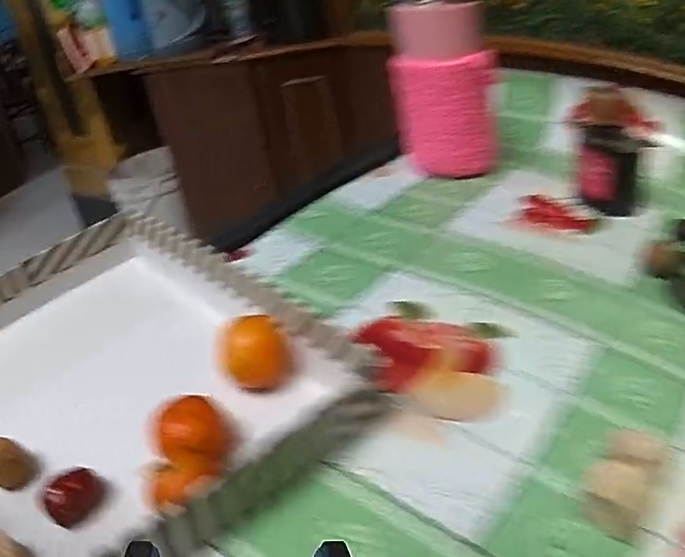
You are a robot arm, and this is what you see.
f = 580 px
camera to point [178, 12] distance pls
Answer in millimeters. 1425
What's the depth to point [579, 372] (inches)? 10.7
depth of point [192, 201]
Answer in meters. 1.797
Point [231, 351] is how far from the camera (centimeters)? 25.9
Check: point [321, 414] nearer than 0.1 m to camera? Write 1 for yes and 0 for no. 0
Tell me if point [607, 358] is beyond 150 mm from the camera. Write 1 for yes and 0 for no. 1
